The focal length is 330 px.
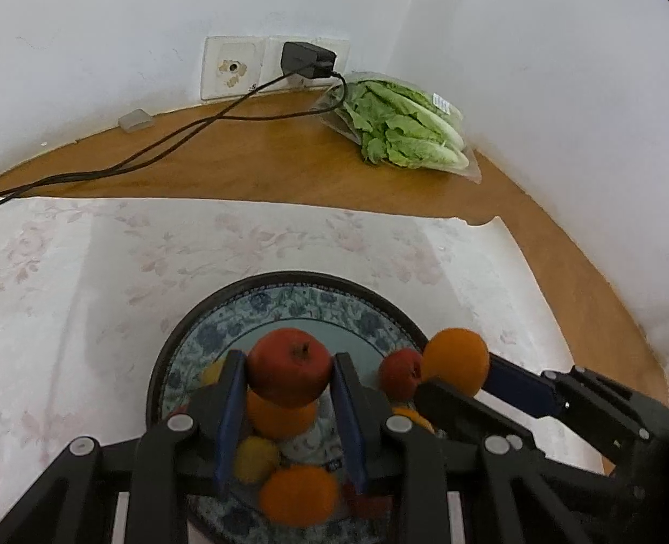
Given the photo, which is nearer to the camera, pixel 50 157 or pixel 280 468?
pixel 280 468

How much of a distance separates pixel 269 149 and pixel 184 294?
0.671 ft

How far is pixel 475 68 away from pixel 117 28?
563mm

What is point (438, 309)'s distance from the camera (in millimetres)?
258

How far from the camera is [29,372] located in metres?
0.122

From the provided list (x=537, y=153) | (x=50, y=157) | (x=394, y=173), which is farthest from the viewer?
(x=537, y=153)

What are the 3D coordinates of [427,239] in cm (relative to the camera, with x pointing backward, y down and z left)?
(-30.8, -3.0, -9.0)

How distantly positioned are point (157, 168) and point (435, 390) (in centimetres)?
28.9

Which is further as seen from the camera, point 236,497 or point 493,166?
point 493,166

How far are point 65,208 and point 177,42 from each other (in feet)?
0.738

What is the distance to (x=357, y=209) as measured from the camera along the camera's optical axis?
31.2 centimetres

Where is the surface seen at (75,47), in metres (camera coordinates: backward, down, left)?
(-0.185, -0.222, 0.236)

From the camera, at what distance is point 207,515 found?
11.1cm

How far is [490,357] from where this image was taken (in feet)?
0.465

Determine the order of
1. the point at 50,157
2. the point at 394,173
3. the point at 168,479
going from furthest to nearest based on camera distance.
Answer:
the point at 394,173 → the point at 50,157 → the point at 168,479

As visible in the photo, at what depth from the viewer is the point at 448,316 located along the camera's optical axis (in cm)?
25.6

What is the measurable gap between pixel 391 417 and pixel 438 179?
1.274ft

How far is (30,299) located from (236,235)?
162mm

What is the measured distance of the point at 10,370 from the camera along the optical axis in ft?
0.380

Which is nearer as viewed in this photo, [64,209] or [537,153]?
[64,209]

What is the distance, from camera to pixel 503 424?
0.099 meters

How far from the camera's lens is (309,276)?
212 millimetres

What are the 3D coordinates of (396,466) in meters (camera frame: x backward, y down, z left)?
(-0.069, 0.046, -0.016)
